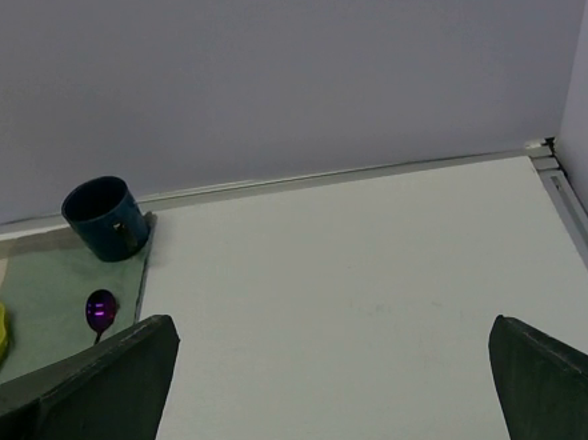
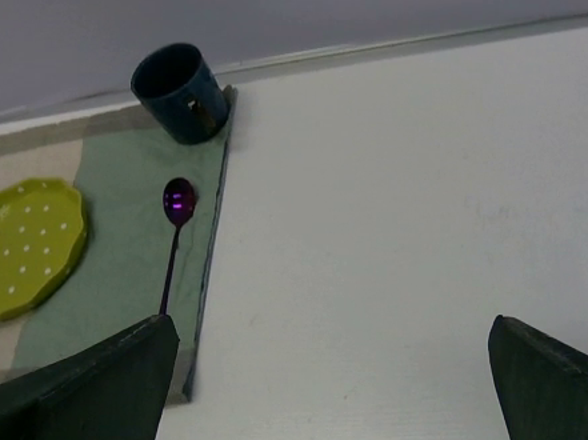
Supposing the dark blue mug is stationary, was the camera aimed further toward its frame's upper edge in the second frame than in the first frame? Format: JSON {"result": "no"}
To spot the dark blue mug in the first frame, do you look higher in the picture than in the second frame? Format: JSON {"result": "no"}
